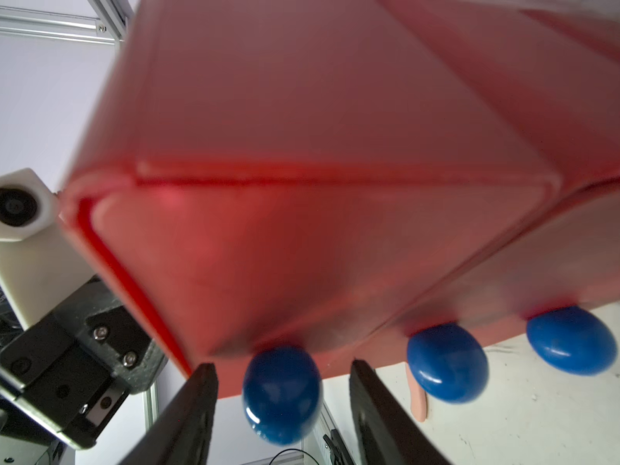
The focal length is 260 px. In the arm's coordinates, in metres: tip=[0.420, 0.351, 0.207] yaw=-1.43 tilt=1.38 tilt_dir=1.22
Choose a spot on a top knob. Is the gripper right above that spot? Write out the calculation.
Top knob: at (280, 394)
Going straight down, the gripper lands at: (280, 376)
Gap right in the picture: about 0.008 m
Gap up in the picture: about -0.002 m
Picture right, in the arm's axes = (cos(yaw), sin(yaw)) = (cos(-1.43), sin(-1.43)) = (0.140, -0.990)
Picture up, in the arm's axes = (-sin(yaw), cos(yaw)) = (0.990, 0.140)
Move = gap right * picture right + gap up * picture up = 0.008 * (0.140, -0.990) + (-0.002) * (0.990, 0.140) = (-0.001, -0.008) m
New position = tip + move = (0.420, 0.351) + (-0.001, -0.008) = (0.419, 0.343) m
Distance to move = sqrt((-0.001)^2 + (-0.008)^2) = 0.008 m
Lined up (within 0.02 m)? 0.008 < 0.02, so yes
